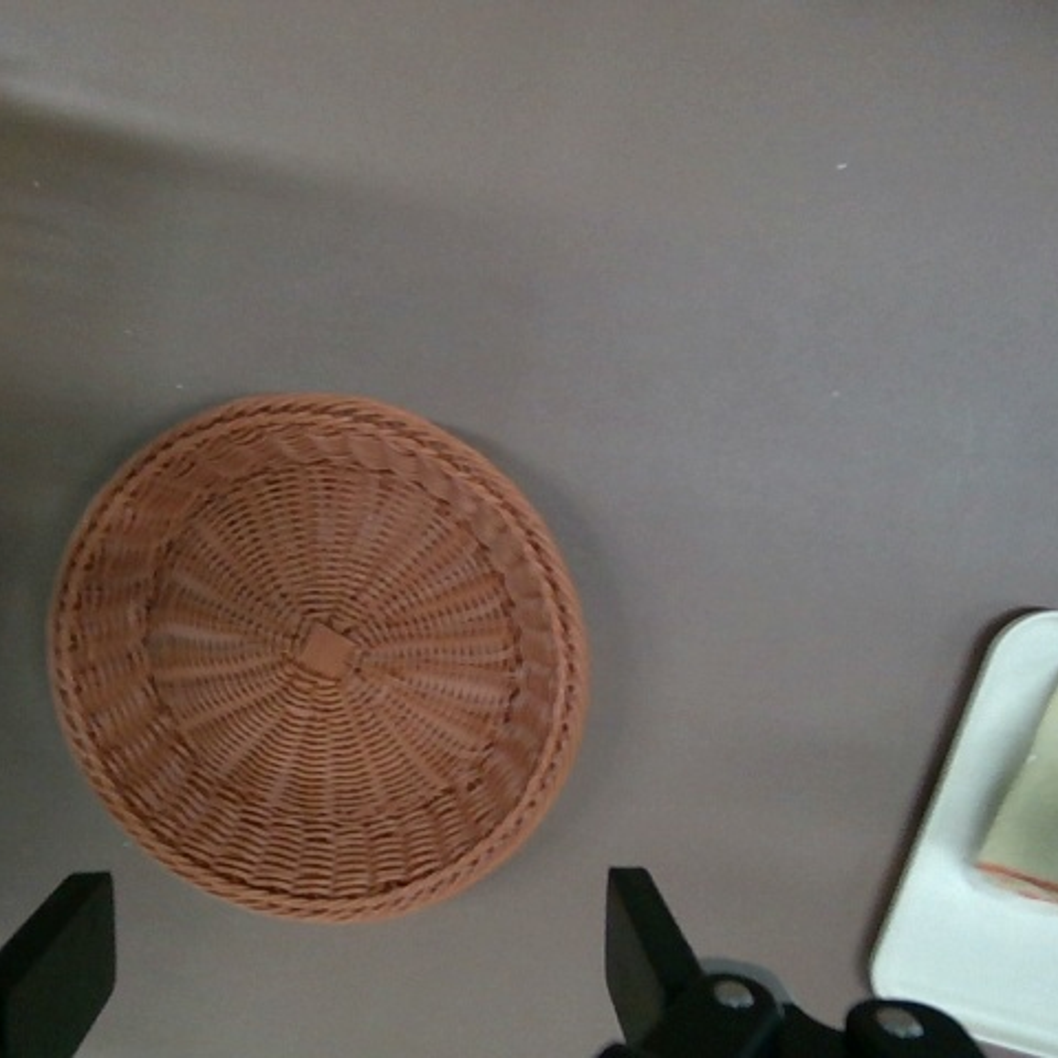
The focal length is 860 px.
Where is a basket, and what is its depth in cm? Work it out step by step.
Location: (322, 655)
Edge pixels: (127, 465), (512, 850)
Size in pixels = √((512 - 127)² + (850 - 465)²) = 544 px
True size ≈ 29.2 cm
Depth = focal length · true size / size in pixels = 860 · 29.2 / 544 = 46.2 cm
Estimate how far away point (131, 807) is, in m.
0.480
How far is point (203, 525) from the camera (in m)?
0.492
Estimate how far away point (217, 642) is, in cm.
50.3
